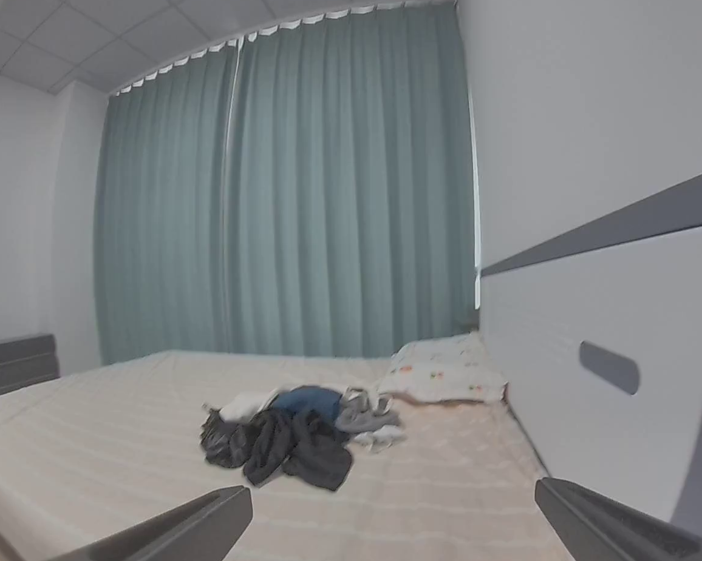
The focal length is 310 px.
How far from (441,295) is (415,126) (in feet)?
3.595

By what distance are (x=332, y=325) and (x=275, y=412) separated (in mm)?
1323

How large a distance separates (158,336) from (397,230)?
210.4cm

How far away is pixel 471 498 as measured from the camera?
43.1 centimetres

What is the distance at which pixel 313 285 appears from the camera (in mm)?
2067

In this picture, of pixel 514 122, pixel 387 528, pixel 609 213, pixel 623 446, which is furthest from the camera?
pixel 514 122

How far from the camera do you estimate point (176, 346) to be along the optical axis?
2.364m

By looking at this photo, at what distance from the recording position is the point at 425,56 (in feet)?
6.282

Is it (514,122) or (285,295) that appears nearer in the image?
(514,122)

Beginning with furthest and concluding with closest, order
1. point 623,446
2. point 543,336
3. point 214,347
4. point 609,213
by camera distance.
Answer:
point 214,347 > point 543,336 > point 609,213 > point 623,446

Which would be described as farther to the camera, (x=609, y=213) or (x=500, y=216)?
(x=500, y=216)

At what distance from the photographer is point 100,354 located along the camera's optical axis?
2.637 metres

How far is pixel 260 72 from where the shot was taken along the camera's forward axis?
2222mm

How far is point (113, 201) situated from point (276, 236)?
1.819 m

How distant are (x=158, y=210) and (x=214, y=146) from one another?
704 mm

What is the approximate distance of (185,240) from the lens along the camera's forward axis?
2.342 meters

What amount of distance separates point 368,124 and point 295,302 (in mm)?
1269

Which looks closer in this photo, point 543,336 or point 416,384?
point 543,336

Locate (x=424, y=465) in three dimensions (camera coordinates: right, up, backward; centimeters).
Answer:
(14.7, -37.7, -56.1)

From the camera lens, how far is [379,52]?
6.555 ft

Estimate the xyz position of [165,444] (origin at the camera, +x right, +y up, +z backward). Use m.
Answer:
(-0.486, -0.397, -0.677)

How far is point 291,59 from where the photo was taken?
85.11 inches

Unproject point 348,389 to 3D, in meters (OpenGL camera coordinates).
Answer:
(-0.008, -0.287, -0.804)
